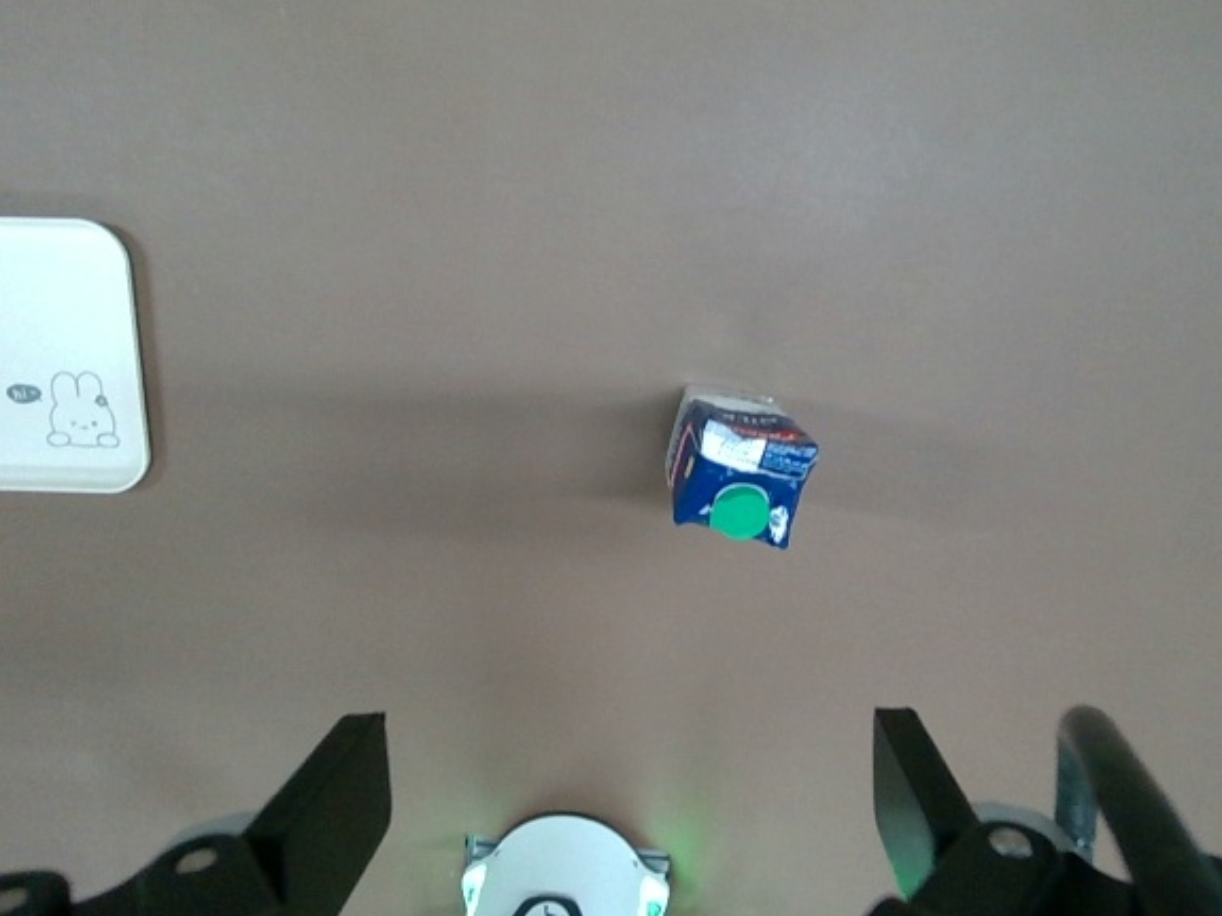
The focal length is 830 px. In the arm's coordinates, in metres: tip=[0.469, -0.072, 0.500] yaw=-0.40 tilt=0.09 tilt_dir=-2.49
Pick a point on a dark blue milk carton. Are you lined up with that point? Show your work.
Dark blue milk carton: at (738, 458)
Going straight down, the gripper lands at: (693, 377)
Gap right in the picture ≈ 0.030 m
Gap up in the picture ≈ -0.018 m
Picture right, in the arm's axes = (cos(yaw), sin(yaw)) = (cos(-0.40), sin(-0.40)) = (0.921, -0.389)
Picture up, in the arm's axes = (-sin(yaw), cos(yaw)) = (0.389, 0.921)
Move = gap right * picture right + gap up * picture up = 0.030 * (0.921, -0.389) + (-0.018) * (0.389, 0.921) = (0.021, -0.028) m
Target = tip + move = (0.469, -0.072) + (0.021, -0.028) = (0.490, -0.100) m
Length of the move = sqrt(0.021^2 + (-0.028)^2) = 0.035 m
Lined up (within 0.02 m)? 0.035 >= 0.02, so no
